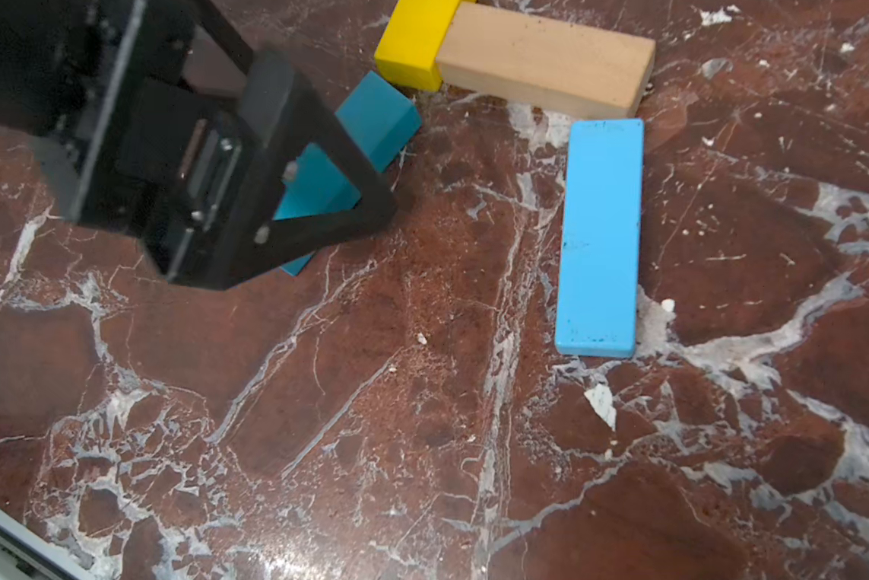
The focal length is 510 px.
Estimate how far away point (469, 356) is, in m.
0.212
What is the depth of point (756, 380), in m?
0.185
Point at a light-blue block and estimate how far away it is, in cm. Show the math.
Pixel: (597, 249)
Edge pixels: (594, 355), (606, 121)
Span in the image = √((606 - 594)² + (355 - 121)²) = 234 px
Actual span ≈ 8.9 cm
Distance = focal length × actual span / span in the image = 510 × 8.9 / 234 = 19.4 cm
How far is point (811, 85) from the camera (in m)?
0.203
